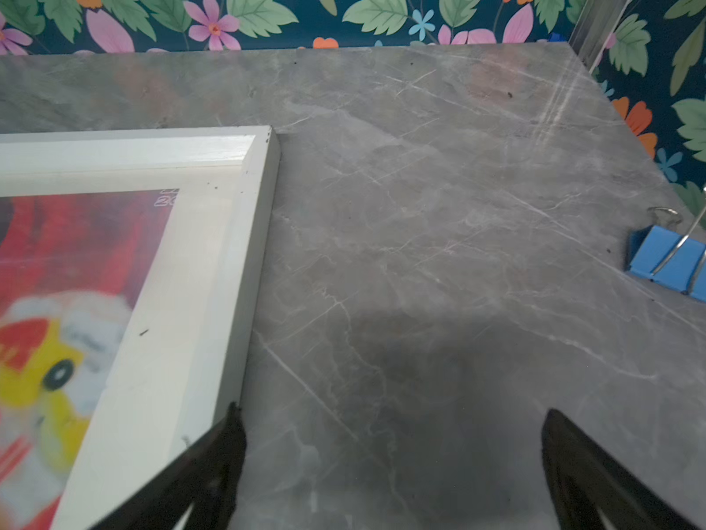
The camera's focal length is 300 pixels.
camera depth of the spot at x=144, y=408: 170 mm
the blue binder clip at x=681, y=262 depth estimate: 163 mm
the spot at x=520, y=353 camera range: 165 mm
